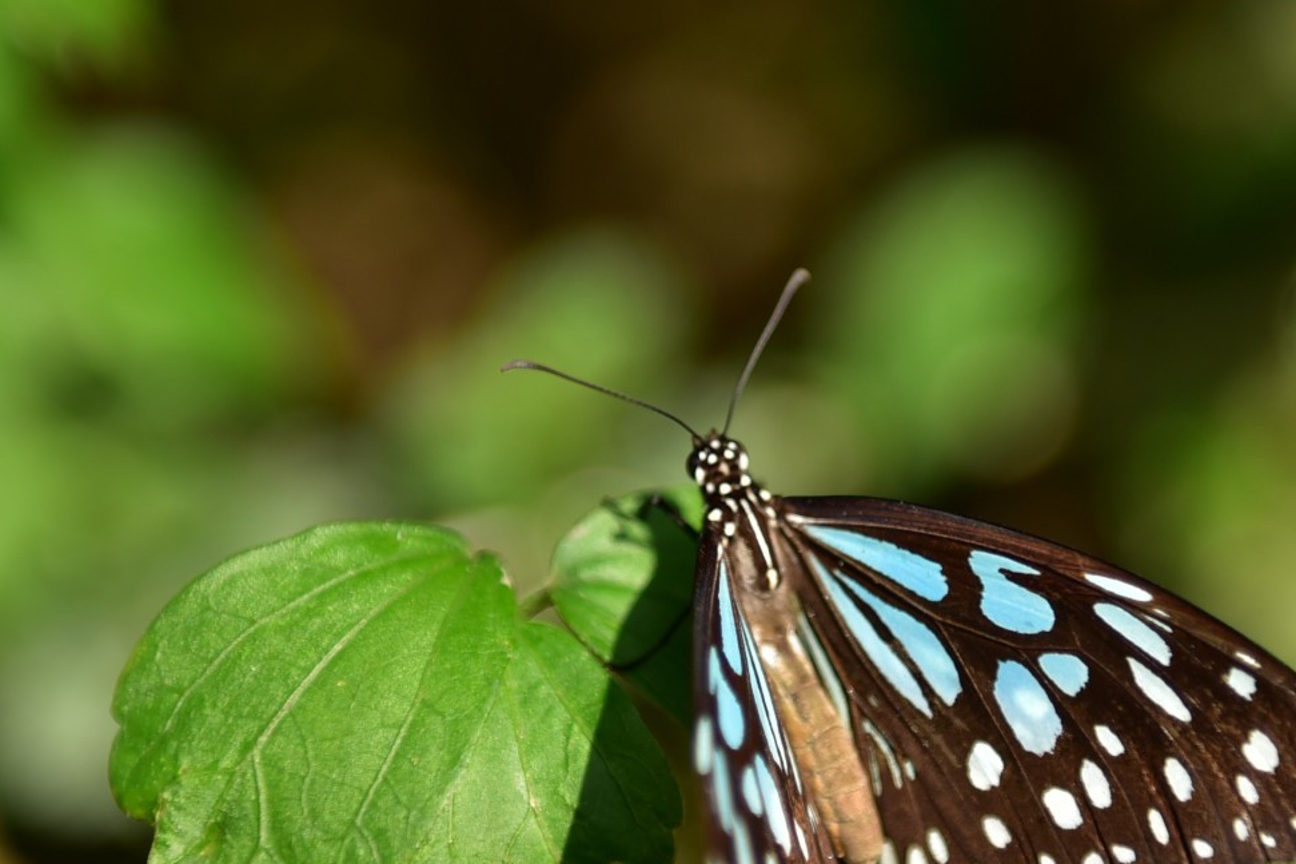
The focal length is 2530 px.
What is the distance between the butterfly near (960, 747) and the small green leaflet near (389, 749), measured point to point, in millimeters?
51 mm
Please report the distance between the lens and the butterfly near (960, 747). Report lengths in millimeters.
191 mm
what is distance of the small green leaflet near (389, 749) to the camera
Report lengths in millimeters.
157 mm
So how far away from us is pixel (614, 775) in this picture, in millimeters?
158 mm
